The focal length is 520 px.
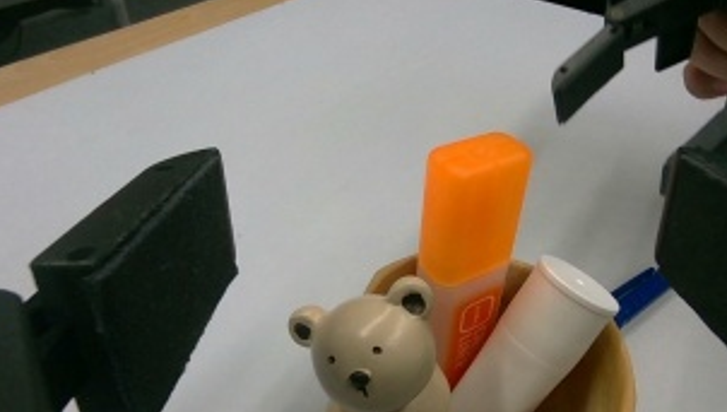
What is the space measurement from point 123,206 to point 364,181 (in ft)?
0.77

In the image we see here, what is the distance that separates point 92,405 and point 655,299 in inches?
9.57

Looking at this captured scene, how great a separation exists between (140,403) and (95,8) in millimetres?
2361

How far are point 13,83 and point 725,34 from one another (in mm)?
479

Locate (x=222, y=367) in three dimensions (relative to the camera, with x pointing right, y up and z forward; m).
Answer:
(-0.057, -0.066, 0.220)

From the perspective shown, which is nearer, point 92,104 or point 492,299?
point 492,299

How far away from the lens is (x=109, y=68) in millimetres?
409

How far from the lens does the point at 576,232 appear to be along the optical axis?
0.924 ft

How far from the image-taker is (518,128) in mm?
359

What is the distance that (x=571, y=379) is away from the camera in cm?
15.7

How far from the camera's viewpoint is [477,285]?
14.2 cm

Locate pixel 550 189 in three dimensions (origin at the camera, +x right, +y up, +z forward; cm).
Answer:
(11.4, 1.0, 31.0)

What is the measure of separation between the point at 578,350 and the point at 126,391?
0.11 meters

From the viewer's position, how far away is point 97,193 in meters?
0.30

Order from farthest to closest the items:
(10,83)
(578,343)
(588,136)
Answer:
(10,83), (588,136), (578,343)

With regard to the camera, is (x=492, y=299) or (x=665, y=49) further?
(x=665, y=49)

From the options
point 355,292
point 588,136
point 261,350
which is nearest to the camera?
point 261,350

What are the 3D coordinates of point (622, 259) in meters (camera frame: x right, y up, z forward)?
(0.137, -0.028, 0.266)

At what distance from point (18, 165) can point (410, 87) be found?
25.8cm

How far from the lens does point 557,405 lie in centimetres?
16.5

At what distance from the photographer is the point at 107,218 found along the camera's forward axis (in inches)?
3.16

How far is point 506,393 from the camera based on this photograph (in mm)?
140

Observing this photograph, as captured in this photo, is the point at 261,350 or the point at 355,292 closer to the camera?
the point at 261,350
